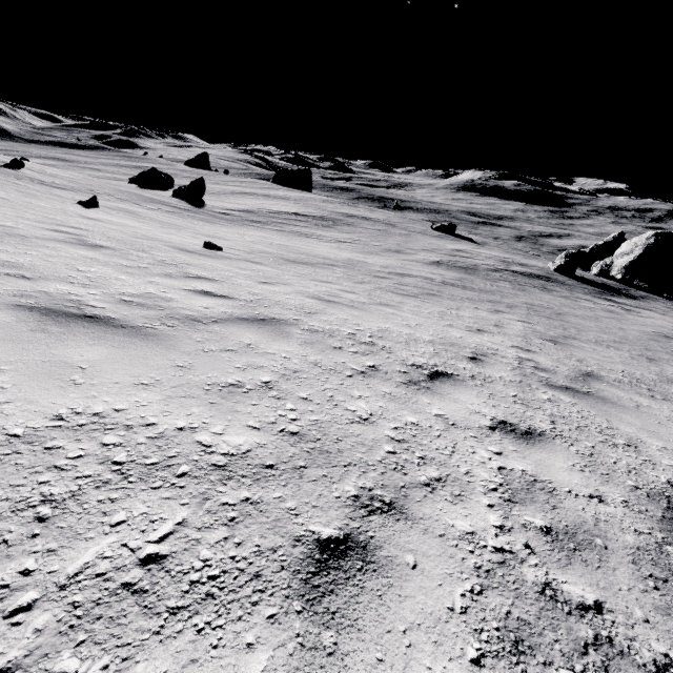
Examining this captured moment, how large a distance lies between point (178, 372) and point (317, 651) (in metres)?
1.91

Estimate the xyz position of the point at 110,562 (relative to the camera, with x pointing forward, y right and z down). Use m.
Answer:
(1.12, -0.75, 0.75)

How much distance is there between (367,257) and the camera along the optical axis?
18.2 m

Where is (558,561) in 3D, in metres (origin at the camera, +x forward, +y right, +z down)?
(1.73, 1.15, 1.16)

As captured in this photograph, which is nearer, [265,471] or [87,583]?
[87,583]

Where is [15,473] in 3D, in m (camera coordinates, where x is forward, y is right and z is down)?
(1.32, -1.26, 0.54)

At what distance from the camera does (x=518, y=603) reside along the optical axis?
1.42 metres

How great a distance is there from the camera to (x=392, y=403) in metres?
2.95

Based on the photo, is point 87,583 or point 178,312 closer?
point 87,583

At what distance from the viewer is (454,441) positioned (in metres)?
2.61

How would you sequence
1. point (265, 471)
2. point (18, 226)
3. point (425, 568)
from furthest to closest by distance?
point (18, 226) → point (265, 471) → point (425, 568)

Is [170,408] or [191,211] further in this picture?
[191,211]

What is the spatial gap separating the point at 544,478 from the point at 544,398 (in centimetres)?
206

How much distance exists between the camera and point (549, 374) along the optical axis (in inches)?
210

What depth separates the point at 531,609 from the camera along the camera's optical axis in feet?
4.63

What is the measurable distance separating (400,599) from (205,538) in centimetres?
78

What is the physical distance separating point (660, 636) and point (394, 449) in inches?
56.0

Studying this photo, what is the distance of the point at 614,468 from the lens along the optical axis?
291cm

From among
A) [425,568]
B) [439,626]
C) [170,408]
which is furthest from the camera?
[170,408]

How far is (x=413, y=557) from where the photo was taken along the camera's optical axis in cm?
148

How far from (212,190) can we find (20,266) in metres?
53.3

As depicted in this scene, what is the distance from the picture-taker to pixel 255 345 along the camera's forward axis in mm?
3373

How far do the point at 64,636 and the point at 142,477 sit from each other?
1.99 feet
